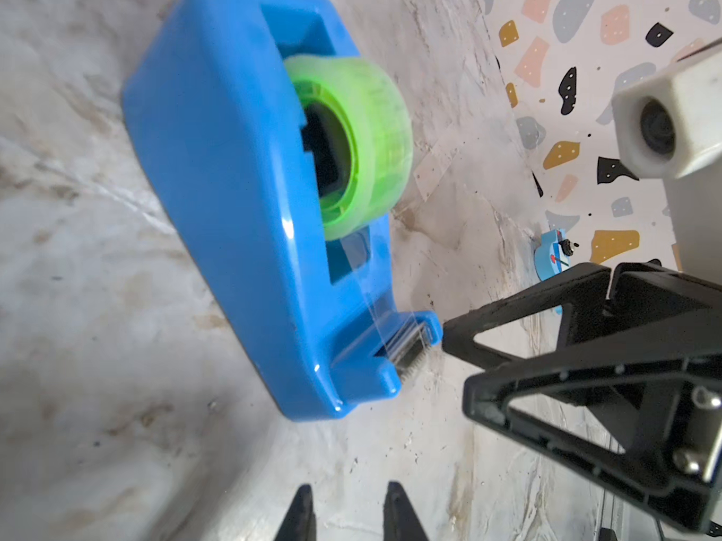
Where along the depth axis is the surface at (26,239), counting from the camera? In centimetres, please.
Roughly 8.3 cm from the viewpoint.

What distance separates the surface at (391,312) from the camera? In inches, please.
Depth: 4.7 in.

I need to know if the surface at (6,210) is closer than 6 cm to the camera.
No

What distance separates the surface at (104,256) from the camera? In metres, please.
Its depth is about 0.093 m.

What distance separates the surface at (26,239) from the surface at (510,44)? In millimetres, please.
511 mm

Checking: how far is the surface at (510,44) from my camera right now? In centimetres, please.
Maybe 45.3 cm.

